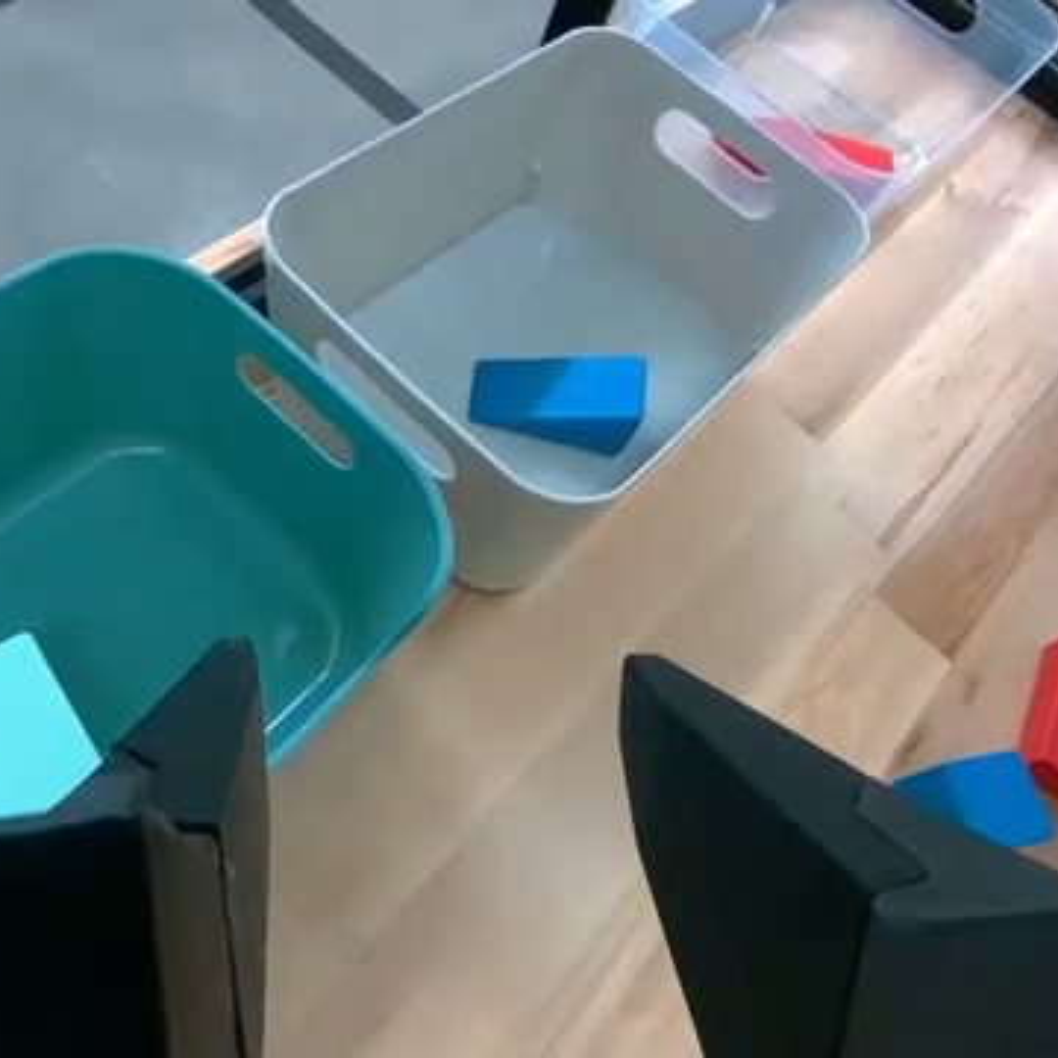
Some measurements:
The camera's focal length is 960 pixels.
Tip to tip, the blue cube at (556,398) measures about six centimetres.
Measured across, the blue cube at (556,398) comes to three centimetres.
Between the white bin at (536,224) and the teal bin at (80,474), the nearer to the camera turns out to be the teal bin.
